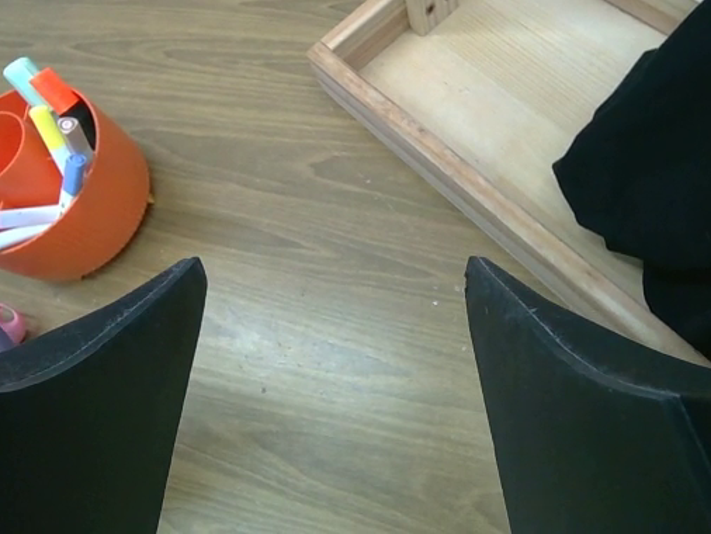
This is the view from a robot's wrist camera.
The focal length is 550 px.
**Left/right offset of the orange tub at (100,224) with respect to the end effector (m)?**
0.188 m to the left, more or less.

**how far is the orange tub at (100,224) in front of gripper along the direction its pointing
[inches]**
7.0 in from the fingertips.

